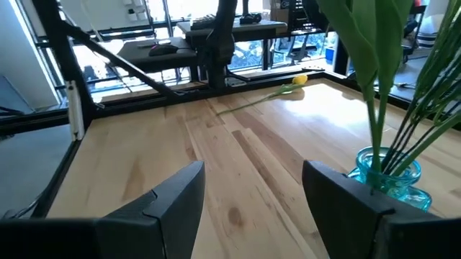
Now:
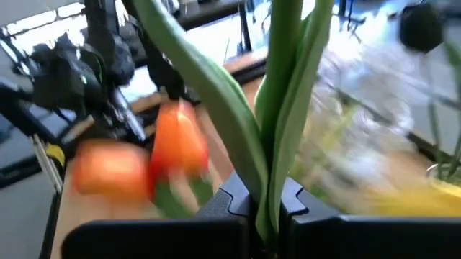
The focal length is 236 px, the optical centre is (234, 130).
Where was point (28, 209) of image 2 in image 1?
[42, 150]
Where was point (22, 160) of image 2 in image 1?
[46, 112]
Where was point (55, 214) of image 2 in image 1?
[71, 156]
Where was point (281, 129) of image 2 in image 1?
moved
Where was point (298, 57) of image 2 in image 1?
moved
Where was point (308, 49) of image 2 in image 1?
moved
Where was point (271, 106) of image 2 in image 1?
moved
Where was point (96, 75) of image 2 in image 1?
out of view
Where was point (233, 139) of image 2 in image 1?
moved
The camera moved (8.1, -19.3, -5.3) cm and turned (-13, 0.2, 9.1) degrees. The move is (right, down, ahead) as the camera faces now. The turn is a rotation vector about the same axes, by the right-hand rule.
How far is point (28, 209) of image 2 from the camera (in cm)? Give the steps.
In image 1: (42, 150)
Lens distortion: small
Without the rotation = (42, 150) rotated by (13, -0.2, -9.1) degrees = (43, 127)
Parallax in y = 127 − 209 = -82 px
Pixels from centre = 127 − 130 = -3 px
Depth = (focal length × move down − pixels from centre × move ahead) / parallax = (236 × (-19.3) − (-3) × (-5.3)) / (-82) = (-4554.8 − 15.9) / (-82) = -4570.7 / (-82) = 55.7 cm
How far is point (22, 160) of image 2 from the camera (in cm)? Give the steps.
In image 1: (46, 112)
Lens distortion: small
Without the rotation = (46, 112) rotated by (13, -0.2, -9.1) degrees = (34, 88)
Parallax in y = 88 − 160 = -72 px
Pixels from centre = 88 − 130 = -42 px
Depth = (focal length × move down − pixels from centre × move ahead) / parallax = (236 × (-19.3) − (-42) × (-5.3)) / (-72) = (-4554.8 − 222.6) / (-72) = -4777.4 / (-72) = 66.4 cm
